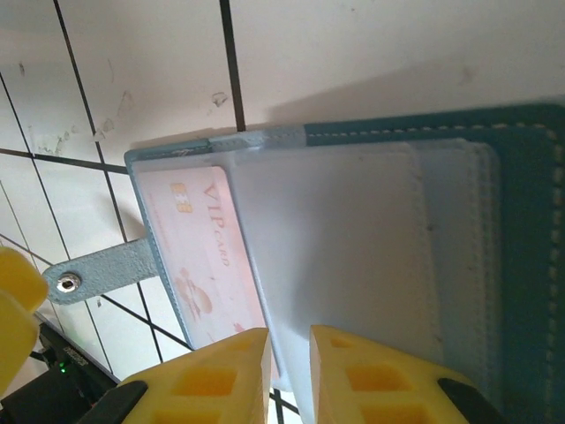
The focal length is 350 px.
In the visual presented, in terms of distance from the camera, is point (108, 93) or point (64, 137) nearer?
point (108, 93)

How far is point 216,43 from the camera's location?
0.343 feet

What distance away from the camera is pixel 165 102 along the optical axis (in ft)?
0.423

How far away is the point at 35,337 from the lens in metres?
0.074

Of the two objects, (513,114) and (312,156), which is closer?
(513,114)

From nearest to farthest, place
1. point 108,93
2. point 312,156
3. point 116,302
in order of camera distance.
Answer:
point 312,156 → point 108,93 → point 116,302

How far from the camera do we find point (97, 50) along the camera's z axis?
144 millimetres

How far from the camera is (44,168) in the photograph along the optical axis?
0.228 m

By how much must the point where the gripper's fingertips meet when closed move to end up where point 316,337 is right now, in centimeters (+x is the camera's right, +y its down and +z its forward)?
(0.6, -0.6, -1.2)

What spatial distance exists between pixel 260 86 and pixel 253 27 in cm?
1.5

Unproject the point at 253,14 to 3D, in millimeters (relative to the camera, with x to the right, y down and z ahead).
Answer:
(-8, -54, 93)

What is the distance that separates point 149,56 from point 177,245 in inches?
2.86

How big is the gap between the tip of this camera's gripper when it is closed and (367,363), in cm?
2.8

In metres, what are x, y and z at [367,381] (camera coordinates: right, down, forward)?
(0.018, 0.034, 0.071)

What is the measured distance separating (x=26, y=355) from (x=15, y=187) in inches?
10.80

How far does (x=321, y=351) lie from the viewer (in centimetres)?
7.4

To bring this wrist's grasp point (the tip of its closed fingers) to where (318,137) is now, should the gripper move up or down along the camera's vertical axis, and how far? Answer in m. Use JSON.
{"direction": "up", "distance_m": 0.055}

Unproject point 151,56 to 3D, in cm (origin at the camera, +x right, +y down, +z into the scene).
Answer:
(-4.7, -5.7, 12.5)

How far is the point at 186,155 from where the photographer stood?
12.5 centimetres

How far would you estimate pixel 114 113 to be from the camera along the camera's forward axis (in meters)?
0.153

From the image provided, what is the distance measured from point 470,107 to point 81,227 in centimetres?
23.3

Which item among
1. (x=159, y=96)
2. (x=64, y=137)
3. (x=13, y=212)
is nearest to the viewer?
(x=159, y=96)

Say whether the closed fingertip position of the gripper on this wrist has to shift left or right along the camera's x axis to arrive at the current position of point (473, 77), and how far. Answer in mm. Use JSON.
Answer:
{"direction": "right", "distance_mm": 36}

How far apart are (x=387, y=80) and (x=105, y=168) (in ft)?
0.494

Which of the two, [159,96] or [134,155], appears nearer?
[159,96]

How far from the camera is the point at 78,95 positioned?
0.167 meters
